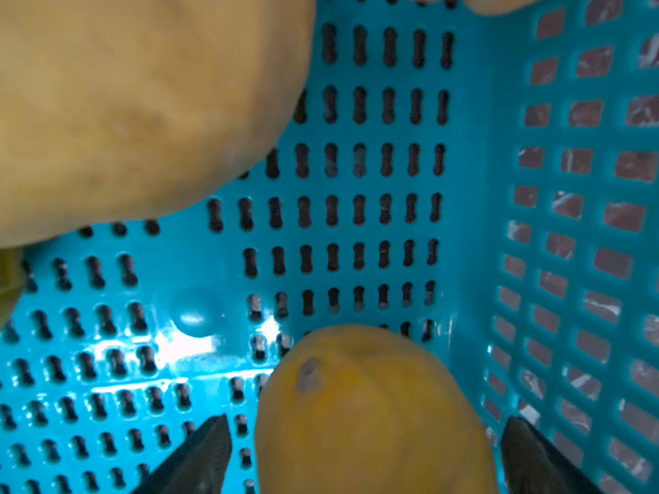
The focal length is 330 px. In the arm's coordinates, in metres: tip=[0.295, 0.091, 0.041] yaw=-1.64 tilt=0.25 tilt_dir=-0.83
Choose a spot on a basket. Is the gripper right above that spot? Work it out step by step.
Basket: pixel (546, 187)
Going straight down, the gripper lands at: (351, 366)
Error right in the picture ≈ 0.052 m
Error up in the picture ≈ 0.064 m
Picture right, in the arm's axes = (cos(yaw), sin(yaw)) = (cos(-1.64), sin(-1.64)) = (-0.069, -0.998)
Picture up, in the arm's axes = (-sin(yaw), cos(yaw)) = (0.998, -0.069)
Move = error right · picture right + error up · picture up = 0.052 · (-0.069, -0.998) + 0.064 · (0.998, -0.069) = (0.060, -0.056) m
New position = tip + move = (0.295, 0.091) + (0.060, -0.056) = (0.355, 0.035) m
Distance to move = √(0.060² + (-0.056)²) = 0.082 m
Lined up (within 0.02 m)? 0.082 ≥ 0.02, so no
